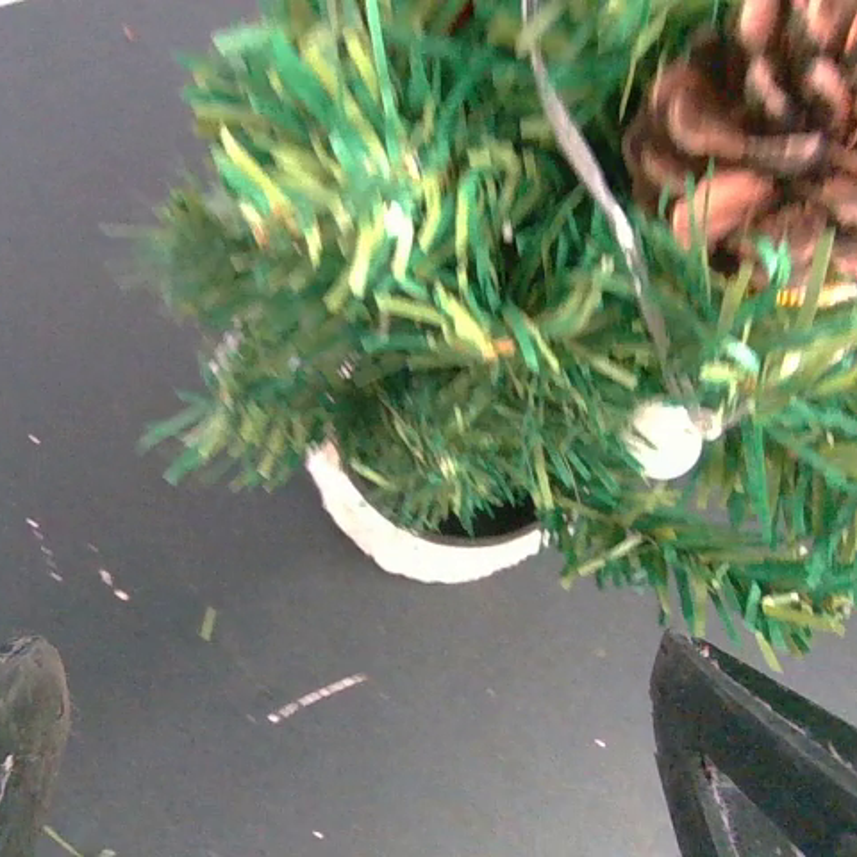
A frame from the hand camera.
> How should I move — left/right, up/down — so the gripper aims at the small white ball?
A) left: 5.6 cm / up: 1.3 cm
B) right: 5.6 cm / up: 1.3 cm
B
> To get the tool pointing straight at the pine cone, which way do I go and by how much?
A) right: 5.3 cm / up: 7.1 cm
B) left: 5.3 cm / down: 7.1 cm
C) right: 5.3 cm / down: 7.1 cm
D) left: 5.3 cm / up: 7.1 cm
A
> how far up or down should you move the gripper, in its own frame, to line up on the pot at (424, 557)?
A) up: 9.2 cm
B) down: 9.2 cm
B
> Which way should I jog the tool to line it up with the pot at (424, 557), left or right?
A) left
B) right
B
